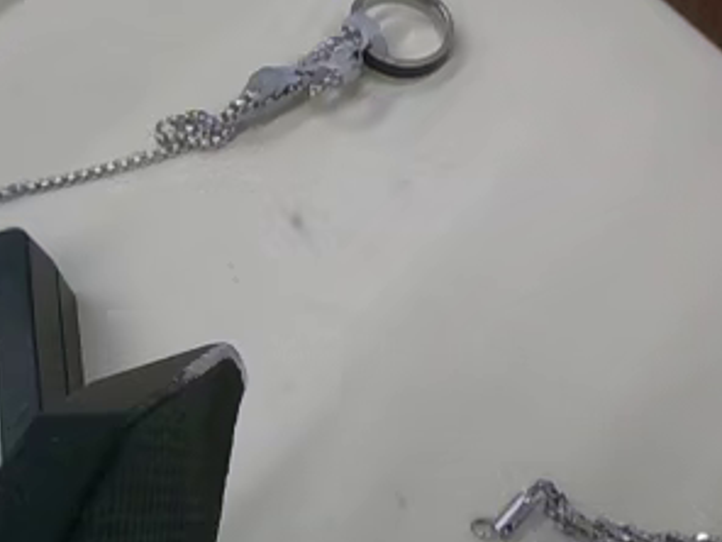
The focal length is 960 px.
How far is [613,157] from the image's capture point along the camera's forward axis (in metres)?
0.181

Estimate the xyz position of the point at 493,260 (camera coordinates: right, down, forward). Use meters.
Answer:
(0.024, -0.002, 0.172)

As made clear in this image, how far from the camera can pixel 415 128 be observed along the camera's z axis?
0.192 m

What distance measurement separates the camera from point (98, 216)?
19.2cm

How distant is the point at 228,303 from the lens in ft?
0.578

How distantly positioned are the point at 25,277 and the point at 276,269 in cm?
4.2

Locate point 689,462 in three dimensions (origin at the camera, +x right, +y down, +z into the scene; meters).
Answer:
(0.052, 0.031, 0.145)

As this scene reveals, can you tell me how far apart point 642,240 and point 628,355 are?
24 millimetres

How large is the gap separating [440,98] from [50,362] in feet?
0.294

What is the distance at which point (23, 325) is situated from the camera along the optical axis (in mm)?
158

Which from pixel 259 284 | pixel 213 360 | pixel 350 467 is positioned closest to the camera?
pixel 213 360

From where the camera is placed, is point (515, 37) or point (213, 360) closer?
point (213, 360)

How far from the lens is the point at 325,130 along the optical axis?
19.5 cm

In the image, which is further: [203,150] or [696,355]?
[203,150]

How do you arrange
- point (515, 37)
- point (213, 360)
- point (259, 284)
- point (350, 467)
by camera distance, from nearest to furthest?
1. point (213, 360)
2. point (350, 467)
3. point (259, 284)
4. point (515, 37)

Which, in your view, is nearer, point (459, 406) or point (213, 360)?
point (213, 360)

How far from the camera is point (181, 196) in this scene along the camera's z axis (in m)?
0.191

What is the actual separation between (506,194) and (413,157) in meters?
0.020

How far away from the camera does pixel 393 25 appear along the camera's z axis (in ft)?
0.672

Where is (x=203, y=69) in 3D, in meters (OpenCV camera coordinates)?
(-0.033, -0.042, 0.210)

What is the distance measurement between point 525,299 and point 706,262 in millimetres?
33

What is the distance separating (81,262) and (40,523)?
125mm

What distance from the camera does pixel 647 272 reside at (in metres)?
0.166
